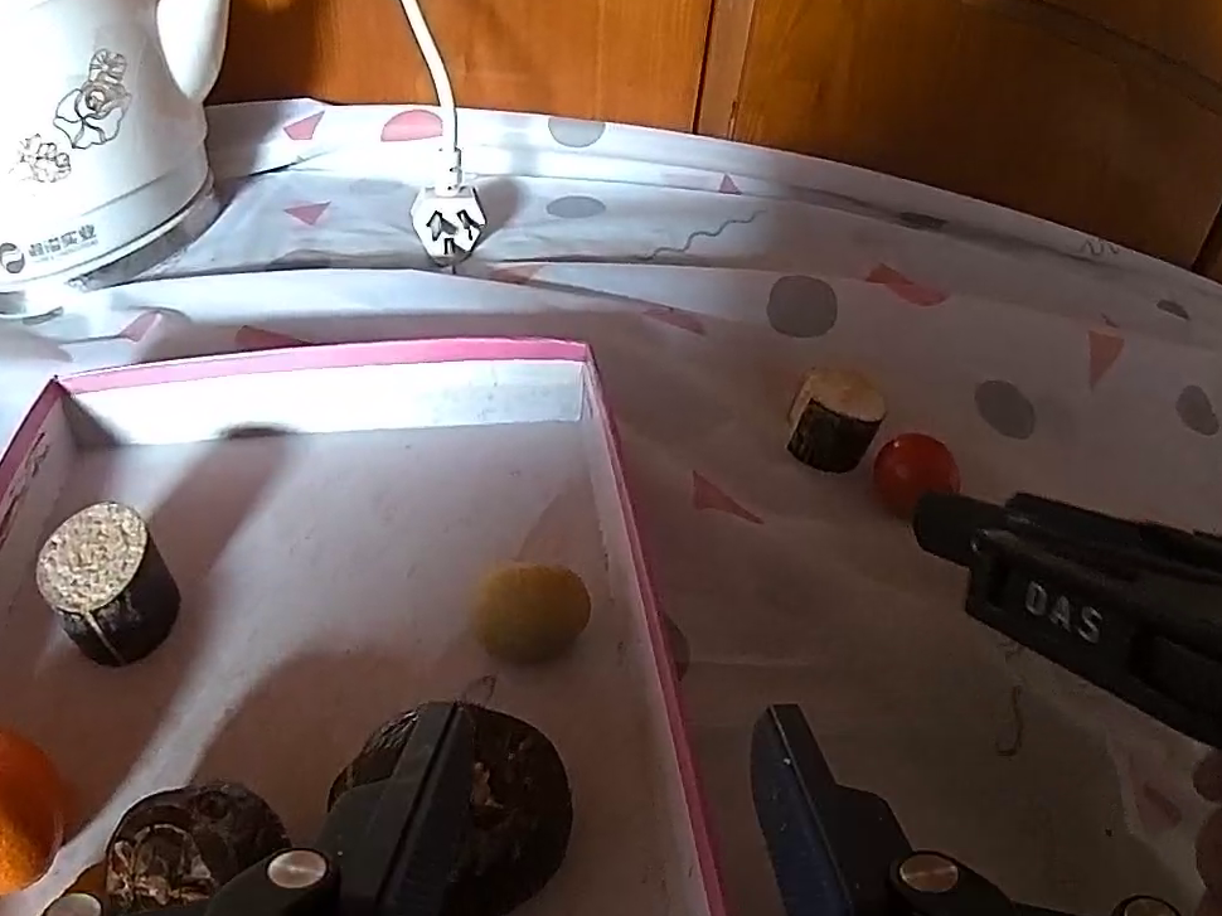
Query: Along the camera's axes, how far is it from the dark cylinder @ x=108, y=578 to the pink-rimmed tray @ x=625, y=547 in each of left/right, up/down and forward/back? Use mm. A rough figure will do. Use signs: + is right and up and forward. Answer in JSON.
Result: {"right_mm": 128, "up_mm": 8, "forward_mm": 30}
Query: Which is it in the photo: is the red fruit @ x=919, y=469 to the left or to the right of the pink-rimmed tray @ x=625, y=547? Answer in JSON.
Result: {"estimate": "right"}
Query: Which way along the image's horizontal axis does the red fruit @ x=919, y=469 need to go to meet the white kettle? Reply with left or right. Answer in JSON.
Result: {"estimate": "left"}
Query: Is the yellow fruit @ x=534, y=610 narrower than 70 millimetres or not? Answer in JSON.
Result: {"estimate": true}
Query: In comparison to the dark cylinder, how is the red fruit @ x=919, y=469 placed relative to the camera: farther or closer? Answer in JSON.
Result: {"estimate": "farther"}
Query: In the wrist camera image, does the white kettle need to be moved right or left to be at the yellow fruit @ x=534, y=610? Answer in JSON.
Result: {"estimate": "right"}
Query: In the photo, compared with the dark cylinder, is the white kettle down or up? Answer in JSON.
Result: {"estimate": "up"}
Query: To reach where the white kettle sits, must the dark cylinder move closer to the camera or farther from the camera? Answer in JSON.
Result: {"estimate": "farther"}
